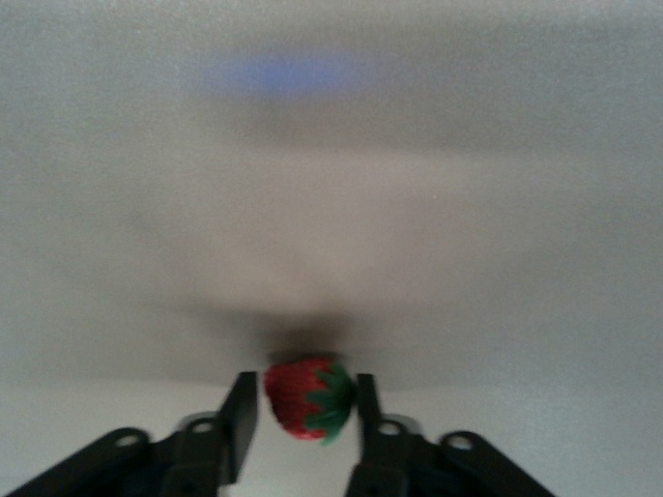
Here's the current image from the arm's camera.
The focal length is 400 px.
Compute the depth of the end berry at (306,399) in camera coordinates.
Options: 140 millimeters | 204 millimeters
140 millimeters

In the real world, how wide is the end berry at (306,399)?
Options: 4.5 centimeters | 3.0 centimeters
3.0 centimeters

